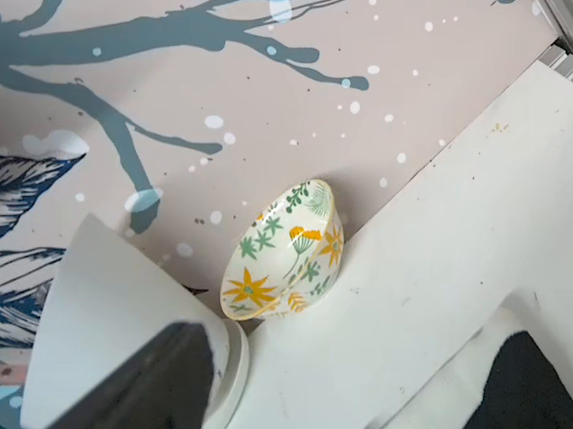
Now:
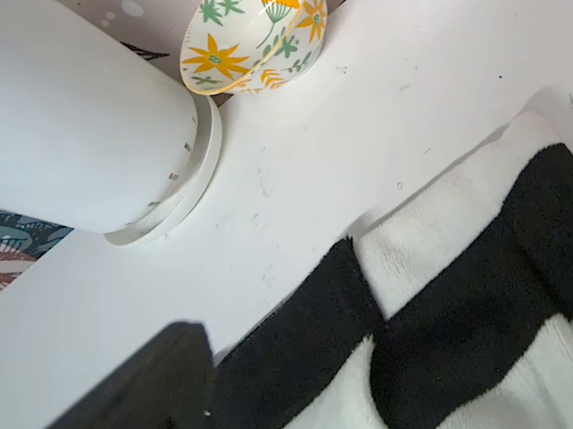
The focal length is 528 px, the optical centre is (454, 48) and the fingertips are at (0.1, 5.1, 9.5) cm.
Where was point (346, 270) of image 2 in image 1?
out of view
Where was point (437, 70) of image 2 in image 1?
[431, 283]
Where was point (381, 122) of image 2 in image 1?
[386, 333]
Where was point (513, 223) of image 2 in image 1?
[490, 408]
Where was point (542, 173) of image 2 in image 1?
[509, 358]
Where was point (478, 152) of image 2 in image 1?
[464, 350]
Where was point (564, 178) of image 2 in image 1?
[526, 359]
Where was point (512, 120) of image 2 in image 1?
[489, 319]
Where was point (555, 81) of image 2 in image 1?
[522, 283]
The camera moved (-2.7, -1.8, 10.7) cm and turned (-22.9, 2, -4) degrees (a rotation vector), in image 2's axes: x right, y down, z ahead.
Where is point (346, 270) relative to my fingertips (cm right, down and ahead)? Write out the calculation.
Match in image 1: out of view, so can't triangulate
Depth by eye: about 28.8 cm
Right of the camera: about -5.9 cm
Down from the camera: about 11.3 cm
From the fingertips = (right, down, depth) - fingertips = (-5.9, 11.3, 28.8) - (0.1, 5.1, 9.5) = (-6.0, 6.2, 19.3) cm
Between the fingers? no
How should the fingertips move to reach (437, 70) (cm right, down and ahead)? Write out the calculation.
Match in image 1: (431, 283)
Lens distortion: small, but non-square pixels can throw off triangulation
Depth by eye: about 33.7 cm
Right of the camera = (x - centre x) * depth / focal length = (437 - 454) * 33.7 / 528 = -1.1 cm
Down from the camera = (y - centre y) * depth / focal length = (70 - 48) * 33.7 / 528 = 1.4 cm
From the fingertips = (right, down, depth) - fingertips = (-1.1, 1.4, 33.7) - (0.1, 5.1, 9.5) = (-1.2, -3.7, 24.2) cm
Between the fingers? no
